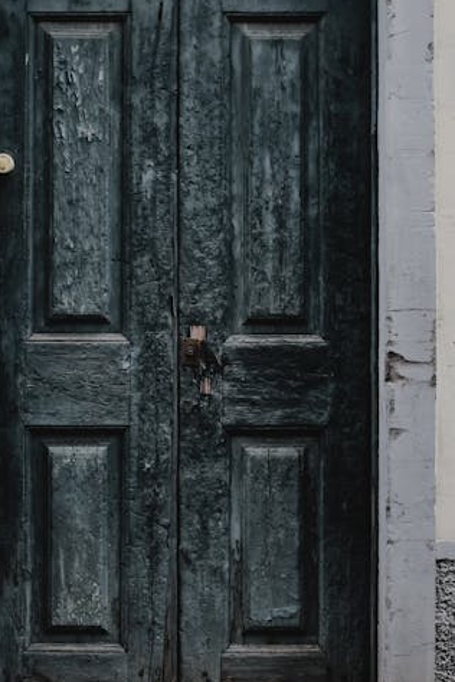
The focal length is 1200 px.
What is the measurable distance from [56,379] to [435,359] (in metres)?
1.20

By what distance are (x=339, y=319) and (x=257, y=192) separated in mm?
489

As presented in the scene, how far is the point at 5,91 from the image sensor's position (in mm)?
3834

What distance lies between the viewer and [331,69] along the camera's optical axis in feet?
12.7

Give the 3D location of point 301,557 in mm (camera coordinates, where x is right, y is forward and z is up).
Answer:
(239, 3943, -696)

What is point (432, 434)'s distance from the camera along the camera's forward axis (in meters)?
3.71

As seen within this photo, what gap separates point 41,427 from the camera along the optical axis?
3.87m

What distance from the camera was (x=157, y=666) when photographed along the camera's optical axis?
12.9ft

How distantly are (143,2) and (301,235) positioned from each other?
0.91m

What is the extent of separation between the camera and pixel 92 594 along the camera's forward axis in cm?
391

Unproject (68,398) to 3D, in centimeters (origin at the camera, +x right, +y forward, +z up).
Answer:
(-51, 386, -19)

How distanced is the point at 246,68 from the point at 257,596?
1707 mm

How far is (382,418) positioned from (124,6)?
155cm

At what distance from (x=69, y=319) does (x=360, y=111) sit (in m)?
1.16

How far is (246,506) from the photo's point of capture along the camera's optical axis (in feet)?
12.9

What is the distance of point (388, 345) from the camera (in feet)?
12.2

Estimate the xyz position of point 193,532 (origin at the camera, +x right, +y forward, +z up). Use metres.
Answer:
(-0.11, 3.92, -0.62)

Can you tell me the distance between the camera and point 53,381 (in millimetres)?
3863
